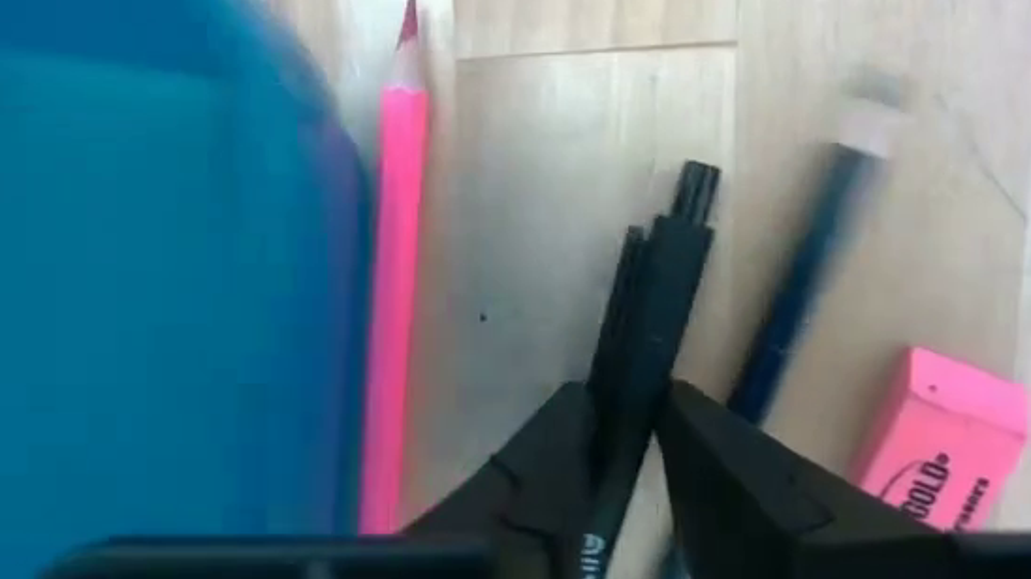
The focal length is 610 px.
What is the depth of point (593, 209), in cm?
10.0
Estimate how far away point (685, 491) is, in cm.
9.0
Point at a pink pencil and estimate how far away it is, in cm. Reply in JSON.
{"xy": [403, 100], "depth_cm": 9.8}
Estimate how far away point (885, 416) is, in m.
0.101
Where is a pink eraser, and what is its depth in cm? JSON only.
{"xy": [937, 457], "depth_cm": 10.0}
